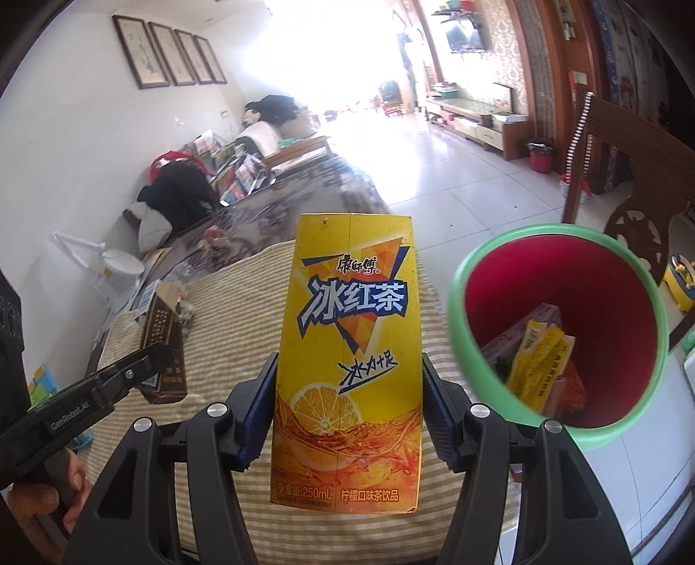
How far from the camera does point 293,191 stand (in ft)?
2.190

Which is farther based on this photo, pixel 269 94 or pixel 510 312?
pixel 269 94

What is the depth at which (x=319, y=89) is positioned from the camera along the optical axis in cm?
372.6

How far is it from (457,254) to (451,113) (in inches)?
93.80

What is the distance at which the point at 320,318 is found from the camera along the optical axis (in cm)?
10.5

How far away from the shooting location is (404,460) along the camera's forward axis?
0.272 feet

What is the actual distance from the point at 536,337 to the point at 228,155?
2.015 metres

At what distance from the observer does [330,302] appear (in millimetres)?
107

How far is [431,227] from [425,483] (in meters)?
1.602

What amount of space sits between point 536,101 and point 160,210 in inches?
109.67

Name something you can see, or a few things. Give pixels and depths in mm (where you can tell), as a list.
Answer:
- wooden chair (642,182)
- white desk lamp (117,261)
- yellow iced-tea carton (350,360): 98 mm

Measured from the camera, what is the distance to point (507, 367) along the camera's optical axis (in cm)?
28.7

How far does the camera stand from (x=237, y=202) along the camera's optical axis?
0.787 metres

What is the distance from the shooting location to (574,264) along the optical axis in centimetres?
23.9

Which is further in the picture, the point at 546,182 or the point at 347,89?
the point at 347,89

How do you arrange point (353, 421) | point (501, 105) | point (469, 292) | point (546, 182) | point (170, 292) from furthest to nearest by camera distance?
point (501, 105) > point (546, 182) > point (469, 292) > point (170, 292) > point (353, 421)

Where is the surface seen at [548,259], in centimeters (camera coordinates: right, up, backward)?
(24.6, 4.1, -25.9)

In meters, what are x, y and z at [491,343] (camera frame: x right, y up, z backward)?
(0.198, -0.069, -0.328)
